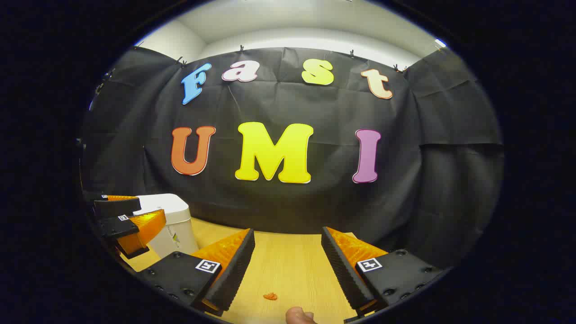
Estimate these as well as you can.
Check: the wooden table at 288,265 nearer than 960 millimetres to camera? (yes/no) yes
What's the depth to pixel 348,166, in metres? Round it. The depth is 0.67 metres.
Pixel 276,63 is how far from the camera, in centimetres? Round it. It's 69 centimetres away.
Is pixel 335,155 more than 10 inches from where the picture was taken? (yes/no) yes
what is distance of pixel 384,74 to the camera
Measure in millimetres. Close to 625 millimetres.
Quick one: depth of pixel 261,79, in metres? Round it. The depth is 0.69 metres.
